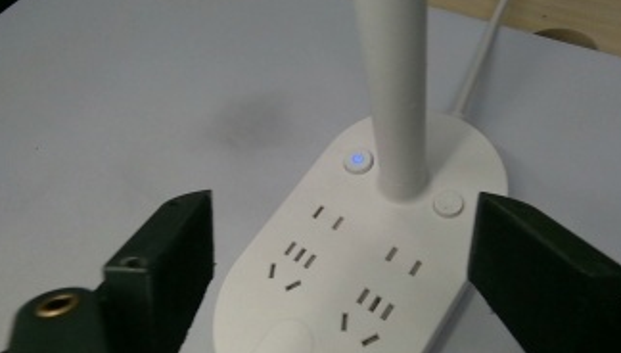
The camera depth at the stem at x=393, y=71 is 5.5 in.
The camera depth at the small blue-lit button at x=357, y=160 is 8.9 in.
The camera depth at point x=608, y=41 is 10.8 in.
The camera depth at point x=52, y=296 is 2.6 in.
